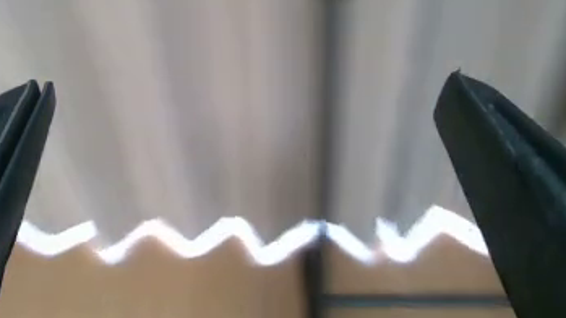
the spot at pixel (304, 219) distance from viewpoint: 117.4 cm
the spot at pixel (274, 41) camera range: 80.3 cm
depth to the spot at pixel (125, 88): 87.8 cm
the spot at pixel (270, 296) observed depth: 113.9 cm
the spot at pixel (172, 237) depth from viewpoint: 122.3 cm
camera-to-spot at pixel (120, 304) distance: 113.4 cm
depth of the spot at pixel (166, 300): 114.0 cm
